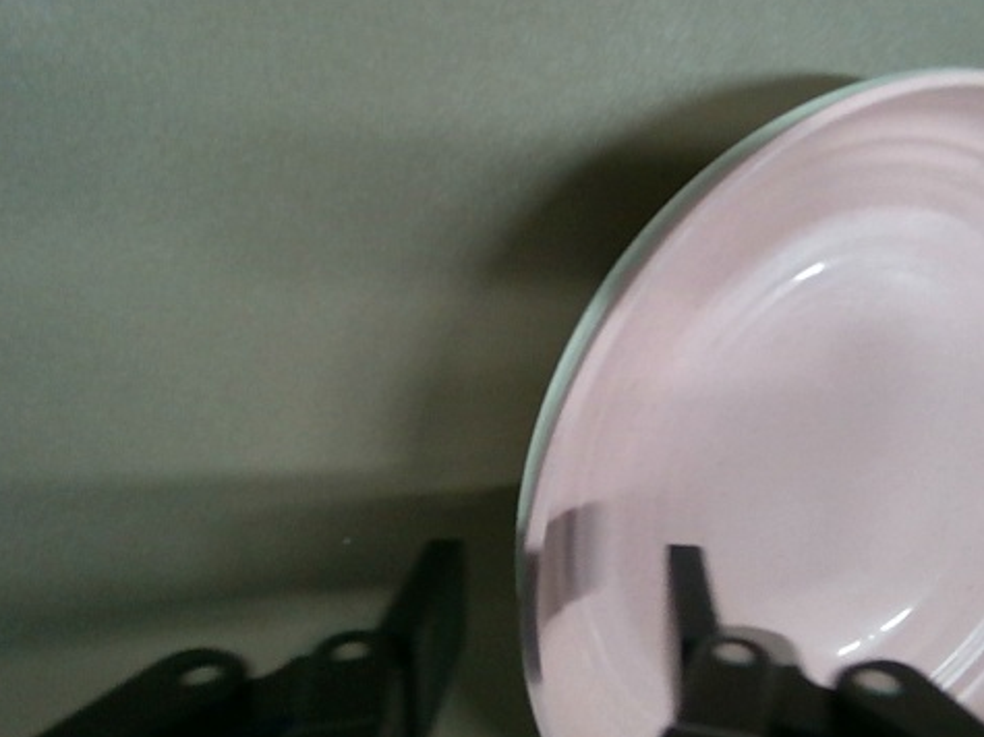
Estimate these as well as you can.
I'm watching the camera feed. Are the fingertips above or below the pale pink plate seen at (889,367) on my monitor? below
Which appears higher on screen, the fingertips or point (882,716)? the fingertips
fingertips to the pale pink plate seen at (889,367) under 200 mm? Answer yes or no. yes
